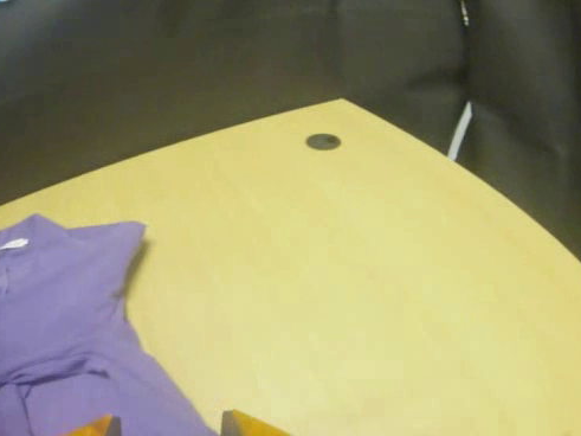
Say how far the garment @ (27, 344) is from the point at (417, 239). ~41.5 cm
What's the depth to the garment @ (27, 344)? ~27.2 cm
The point at (34, 255) or the point at (301, 91): which one is nearer the camera? the point at (34, 255)
In terms of depth, which comes first from the camera: the point at (144, 130) or the point at (170, 322)? the point at (170, 322)
Say the depth of the point at (72, 216). ~48.2 cm
In this picture, how far from the camera is the point at (417, 239)? ~40.3 cm
Give an estimate of the distance between the point at (34, 255) and the point at (301, 91). ~55.0 cm
